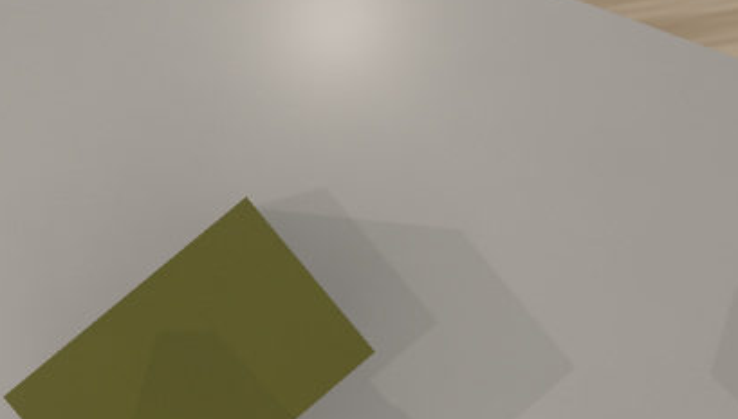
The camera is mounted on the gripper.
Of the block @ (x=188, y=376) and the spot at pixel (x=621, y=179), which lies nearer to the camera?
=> The block @ (x=188, y=376)
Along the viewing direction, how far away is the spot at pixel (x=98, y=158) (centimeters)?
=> 19.0 centimeters
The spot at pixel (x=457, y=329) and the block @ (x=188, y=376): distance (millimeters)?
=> 60 millimeters
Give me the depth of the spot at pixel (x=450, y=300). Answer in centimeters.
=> 19.6 centimeters
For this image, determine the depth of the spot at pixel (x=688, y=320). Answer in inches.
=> 7.9 inches
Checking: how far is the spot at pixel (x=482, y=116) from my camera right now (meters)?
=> 0.199 meters
